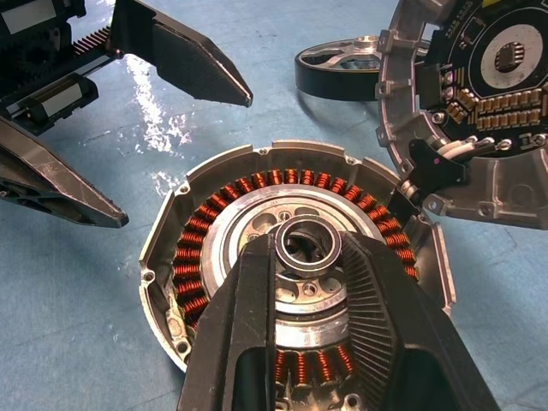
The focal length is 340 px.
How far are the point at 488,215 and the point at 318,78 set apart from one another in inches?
4.41

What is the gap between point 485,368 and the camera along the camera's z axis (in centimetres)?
11.4

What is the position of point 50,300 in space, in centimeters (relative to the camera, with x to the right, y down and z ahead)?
(-8.2, 3.5, 12.5)

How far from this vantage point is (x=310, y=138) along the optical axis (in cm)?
18.3

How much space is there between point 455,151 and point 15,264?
6.54 inches

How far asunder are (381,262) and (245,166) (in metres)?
0.07

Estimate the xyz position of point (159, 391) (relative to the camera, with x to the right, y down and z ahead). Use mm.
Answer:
(-35, 59, 108)

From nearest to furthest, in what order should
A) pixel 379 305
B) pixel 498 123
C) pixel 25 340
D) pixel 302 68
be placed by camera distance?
pixel 379 305, pixel 498 123, pixel 25 340, pixel 302 68

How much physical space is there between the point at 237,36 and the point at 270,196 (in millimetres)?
182

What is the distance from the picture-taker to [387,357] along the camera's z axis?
62mm

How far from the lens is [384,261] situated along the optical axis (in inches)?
3.13

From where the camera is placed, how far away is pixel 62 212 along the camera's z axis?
106 millimetres

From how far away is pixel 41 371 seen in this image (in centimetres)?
11.0

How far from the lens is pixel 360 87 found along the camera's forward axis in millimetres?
167

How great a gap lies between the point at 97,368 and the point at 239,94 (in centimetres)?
11.4

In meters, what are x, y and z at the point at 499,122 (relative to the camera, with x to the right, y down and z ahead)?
(0.064, -0.024, 0.094)

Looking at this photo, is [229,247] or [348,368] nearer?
[348,368]

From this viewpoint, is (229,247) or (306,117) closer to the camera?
(229,247)

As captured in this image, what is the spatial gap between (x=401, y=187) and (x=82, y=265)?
0.413 feet

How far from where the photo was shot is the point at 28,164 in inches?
3.64

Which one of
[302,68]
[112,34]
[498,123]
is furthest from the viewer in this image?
[302,68]

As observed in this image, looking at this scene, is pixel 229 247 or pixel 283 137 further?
pixel 283 137

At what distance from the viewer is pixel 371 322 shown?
72mm
